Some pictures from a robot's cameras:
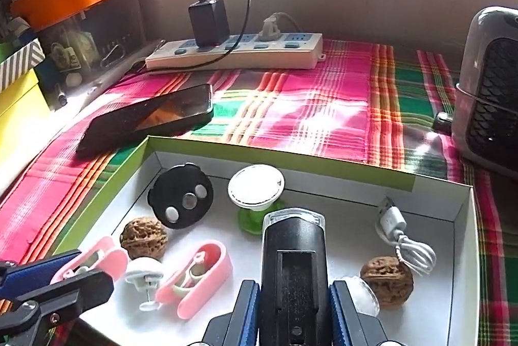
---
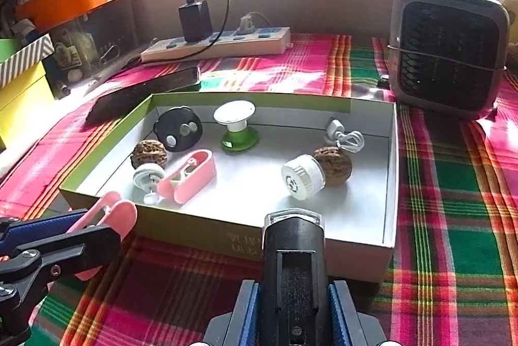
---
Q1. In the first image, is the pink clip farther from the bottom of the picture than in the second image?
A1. no

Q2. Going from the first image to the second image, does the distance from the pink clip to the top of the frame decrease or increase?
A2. decrease

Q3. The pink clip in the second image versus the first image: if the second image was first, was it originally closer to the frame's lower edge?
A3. no

